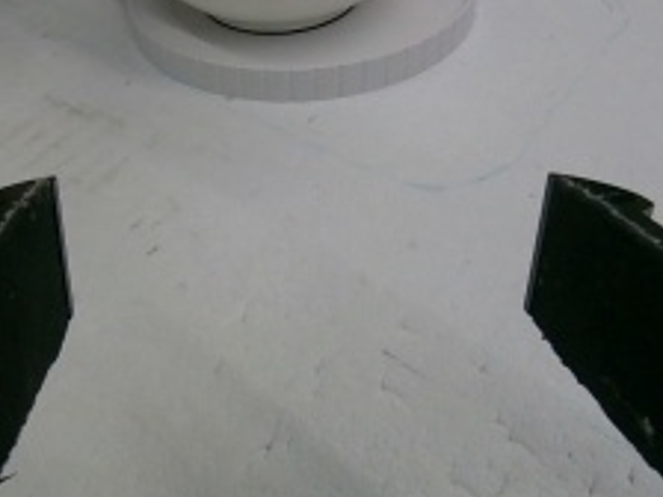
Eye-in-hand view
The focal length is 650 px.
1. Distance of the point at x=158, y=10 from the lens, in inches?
About 11.6 inches
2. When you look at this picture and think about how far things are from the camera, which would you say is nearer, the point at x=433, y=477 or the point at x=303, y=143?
The point at x=433, y=477
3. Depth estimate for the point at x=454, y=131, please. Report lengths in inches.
About 9.9 inches
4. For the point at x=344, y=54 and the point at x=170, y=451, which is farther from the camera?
The point at x=344, y=54
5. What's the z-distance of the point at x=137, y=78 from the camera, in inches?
About 11.0 inches
